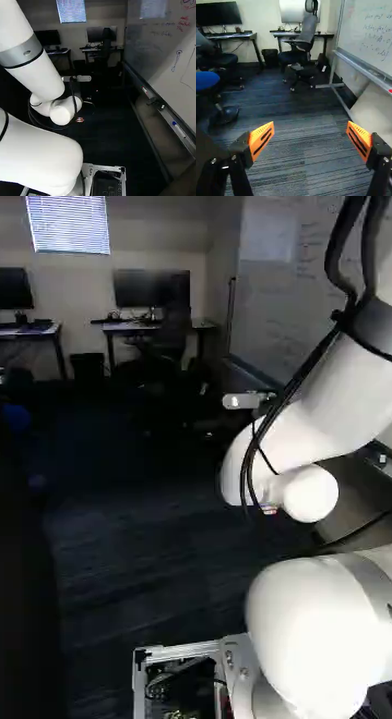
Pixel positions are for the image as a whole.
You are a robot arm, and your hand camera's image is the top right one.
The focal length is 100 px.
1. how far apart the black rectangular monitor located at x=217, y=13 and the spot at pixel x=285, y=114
That's roughly 8ft.
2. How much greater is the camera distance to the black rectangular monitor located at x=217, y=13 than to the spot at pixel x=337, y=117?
Around 3ft, I think.
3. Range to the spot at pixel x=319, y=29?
It's about 8ft away.
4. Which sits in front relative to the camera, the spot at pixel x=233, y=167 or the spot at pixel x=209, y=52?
The spot at pixel x=233, y=167 is the nearer one.
